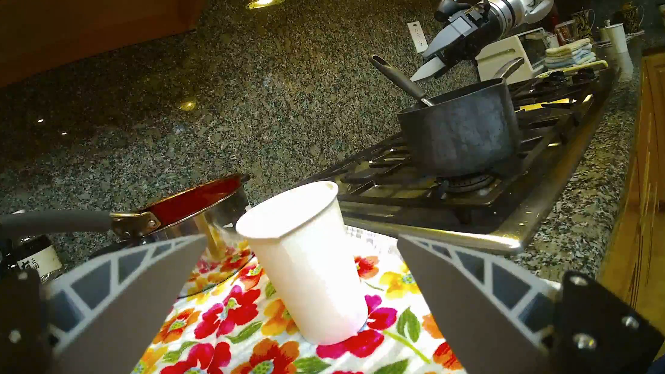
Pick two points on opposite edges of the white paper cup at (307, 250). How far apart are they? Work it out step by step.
Physical span ≈ 12.7 cm
Edges: (280, 194), (350, 335)
Span in the image = sqrt((350 - 280)^2 + (335 - 194)^2) = 157 px
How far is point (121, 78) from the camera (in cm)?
58.6
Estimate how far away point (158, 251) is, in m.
0.087
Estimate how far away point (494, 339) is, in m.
0.061
